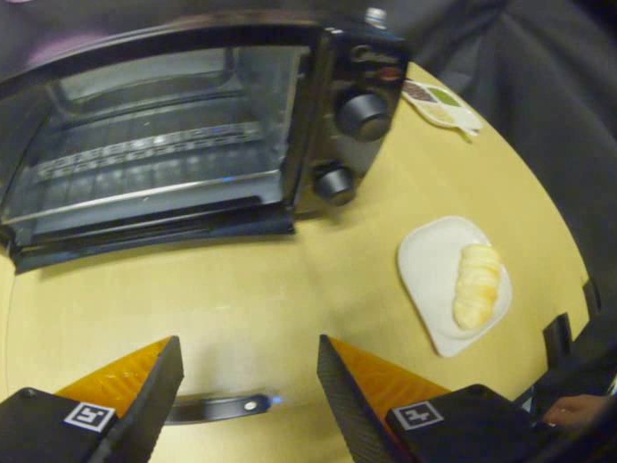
Measured point to point, the white plate @ (429, 267) and the pale yellow ridged pastry @ (477, 285) are 5.9 centimeters apart.
The z-distance from the camera to the round wooden table @ (251, 301) is 23.4 centimeters.
distance from the point at (497, 307) to the small printed card @ (442, 105) is roughly 41.8 centimeters
From the viewpoint of this photo, the white plate @ (429, 267) is 28.0 centimeters away.
The point at (391, 197) has a depth from the camera of 32.8 centimeters.
The distance between the lens and the pale yellow ridged pastry @ (477, 285) is 26.1 centimeters.
